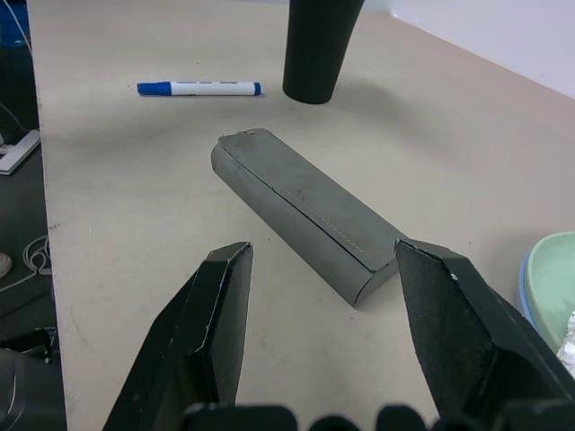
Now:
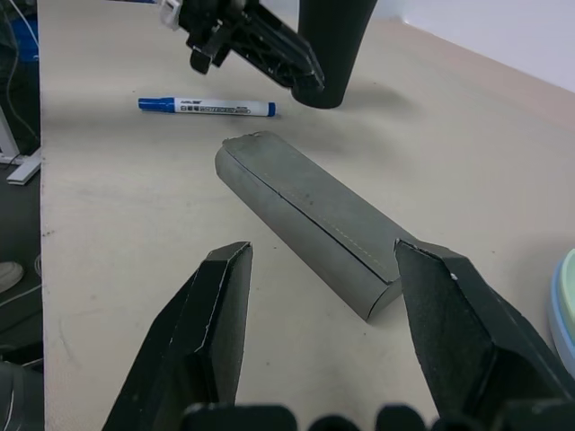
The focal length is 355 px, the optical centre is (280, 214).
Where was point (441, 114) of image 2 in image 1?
[426, 110]
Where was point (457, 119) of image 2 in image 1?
[441, 116]
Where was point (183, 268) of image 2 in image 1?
[184, 259]
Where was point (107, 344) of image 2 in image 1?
[117, 328]
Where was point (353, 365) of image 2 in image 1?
[341, 345]
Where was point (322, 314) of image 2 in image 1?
[312, 300]
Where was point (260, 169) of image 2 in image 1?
[255, 165]
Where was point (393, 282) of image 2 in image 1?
[377, 271]
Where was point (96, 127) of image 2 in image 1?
[94, 122]
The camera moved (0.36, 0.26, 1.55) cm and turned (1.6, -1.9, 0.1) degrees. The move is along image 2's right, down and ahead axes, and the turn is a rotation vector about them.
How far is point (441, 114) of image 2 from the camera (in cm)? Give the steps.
In image 1: (426, 110)
Lens distortion: small
Without the rotation = (426, 110) rotated by (-1.6, 1.9, -0.1) degrees = (439, 119)
Shift in y = 119 - 114 = 5 px, too small to triangulate
Estimated depth ~ 43.3 cm
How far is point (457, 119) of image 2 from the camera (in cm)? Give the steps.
In image 1: (441, 116)
Lens distortion: small
Without the rotation = (441, 116) rotated by (-1.6, 1.9, -0.1) degrees = (454, 125)
Shift in y = 125 - 119 = 6 px, too small to triangulate
Estimated depth ~ 42.6 cm
